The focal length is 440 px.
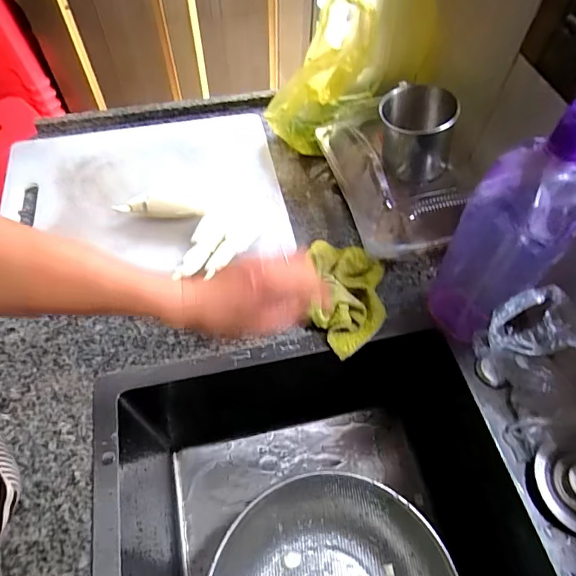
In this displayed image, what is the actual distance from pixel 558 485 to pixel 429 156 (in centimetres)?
35.6

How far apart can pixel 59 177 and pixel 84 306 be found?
354 mm

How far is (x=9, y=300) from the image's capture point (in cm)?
31.3

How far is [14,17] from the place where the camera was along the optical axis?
4.578ft

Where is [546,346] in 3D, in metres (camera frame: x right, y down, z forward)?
(0.225, 0.051, 0.383)

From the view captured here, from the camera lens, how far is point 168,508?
23.23 inches

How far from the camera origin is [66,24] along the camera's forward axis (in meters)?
1.482

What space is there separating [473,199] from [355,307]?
0.544ft

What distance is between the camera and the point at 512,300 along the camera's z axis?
0.402 metres

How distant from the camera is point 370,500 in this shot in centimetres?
54.4

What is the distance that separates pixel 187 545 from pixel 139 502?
8.7cm

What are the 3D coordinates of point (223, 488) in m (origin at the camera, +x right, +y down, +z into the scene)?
(-0.087, 0.273, 0.597)

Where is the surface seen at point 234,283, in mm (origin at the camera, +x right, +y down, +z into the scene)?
(-44, -4, 364)

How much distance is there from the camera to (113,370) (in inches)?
18.51

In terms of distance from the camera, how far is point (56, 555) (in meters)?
0.378

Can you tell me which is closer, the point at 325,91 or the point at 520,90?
the point at 520,90

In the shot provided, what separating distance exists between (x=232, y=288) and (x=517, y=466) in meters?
0.320

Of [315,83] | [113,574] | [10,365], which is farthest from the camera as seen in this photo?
[315,83]

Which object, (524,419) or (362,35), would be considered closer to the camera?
(524,419)

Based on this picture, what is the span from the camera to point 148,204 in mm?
550

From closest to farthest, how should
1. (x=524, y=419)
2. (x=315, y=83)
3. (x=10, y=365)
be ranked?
(x=524, y=419), (x=10, y=365), (x=315, y=83)

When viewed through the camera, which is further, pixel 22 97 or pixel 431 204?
pixel 22 97

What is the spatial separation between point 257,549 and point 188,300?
36.9 cm
